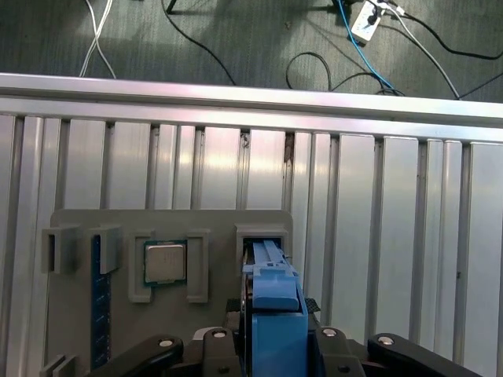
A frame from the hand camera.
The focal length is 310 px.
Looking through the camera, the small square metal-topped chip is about 10.0 in away.
